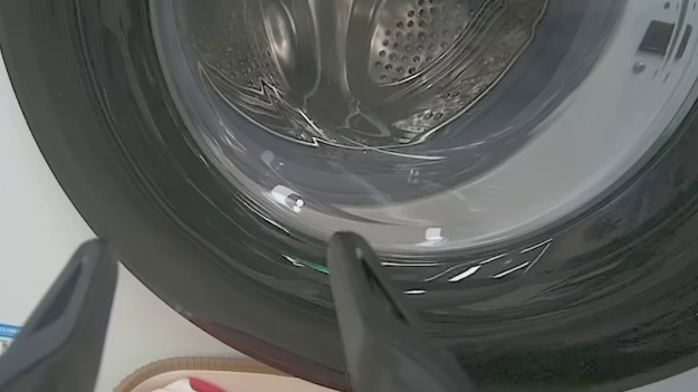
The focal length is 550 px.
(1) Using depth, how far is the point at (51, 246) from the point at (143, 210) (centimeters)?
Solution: 10.2
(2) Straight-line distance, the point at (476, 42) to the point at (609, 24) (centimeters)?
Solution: 7.9
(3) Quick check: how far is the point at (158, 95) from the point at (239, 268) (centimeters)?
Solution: 13.3
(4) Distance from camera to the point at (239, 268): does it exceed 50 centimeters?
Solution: no
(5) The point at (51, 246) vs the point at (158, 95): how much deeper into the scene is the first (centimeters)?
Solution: 6.1
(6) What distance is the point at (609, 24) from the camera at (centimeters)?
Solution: 38.2
